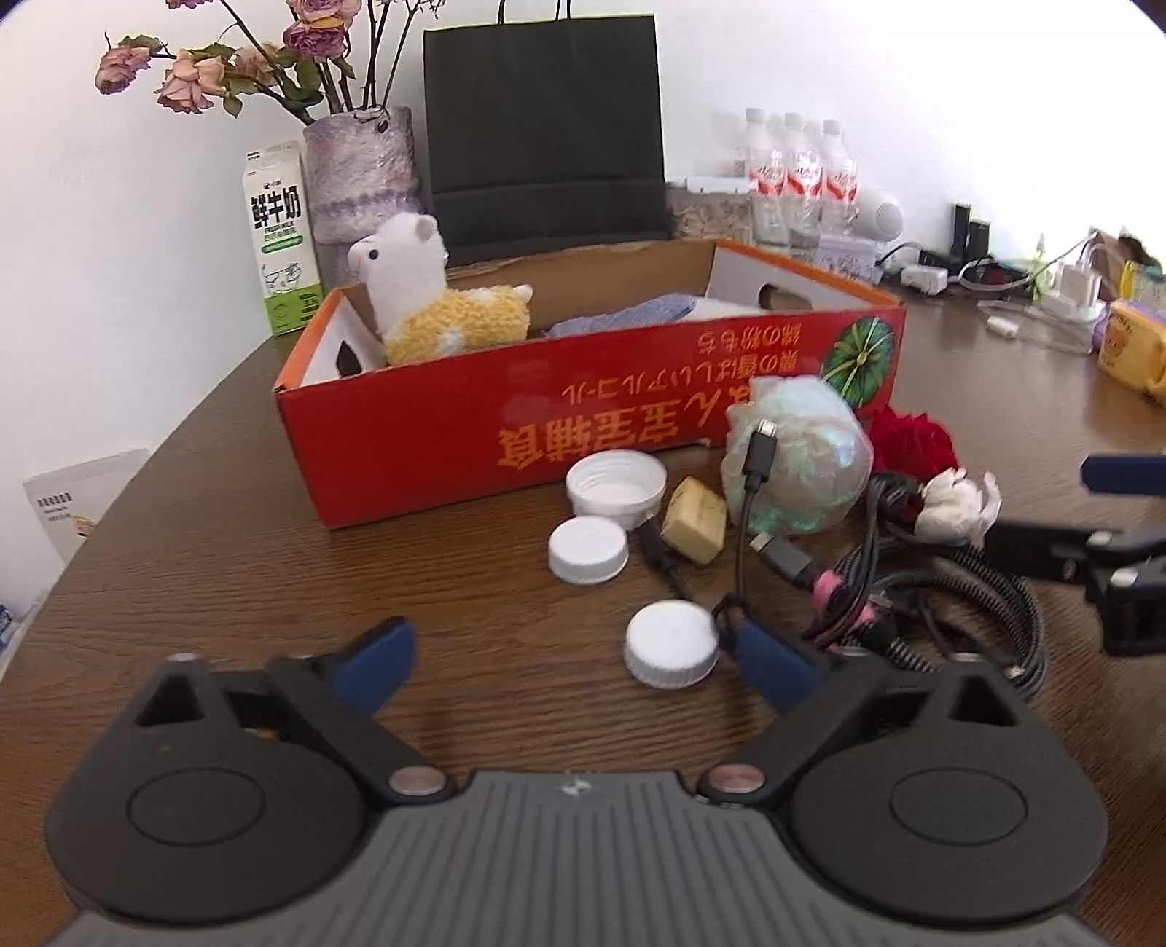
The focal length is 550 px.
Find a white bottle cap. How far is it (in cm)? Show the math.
Position in the image: (670, 649)
Endpoints: (625, 644), (717, 644)
Size in the image = 717 - 625 = 92 px
Real size ≈ 2.8 cm
Distance = focal length · real size / size in the image = 550 · 2.8 / 92 = 16.7 cm
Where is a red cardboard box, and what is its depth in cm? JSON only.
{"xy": [382, 442], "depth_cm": 21.3}
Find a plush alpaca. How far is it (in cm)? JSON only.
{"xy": [427, 320], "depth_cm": 33.3}
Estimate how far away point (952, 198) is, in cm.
65.0
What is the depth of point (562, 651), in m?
0.17
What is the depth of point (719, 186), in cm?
53.2
